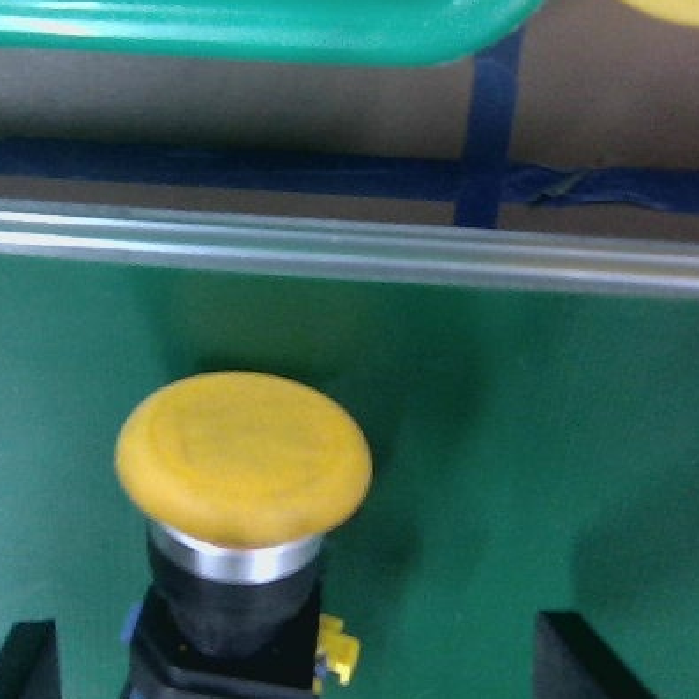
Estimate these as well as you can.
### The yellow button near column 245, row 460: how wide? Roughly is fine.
4 cm

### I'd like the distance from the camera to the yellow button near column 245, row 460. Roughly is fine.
13 cm

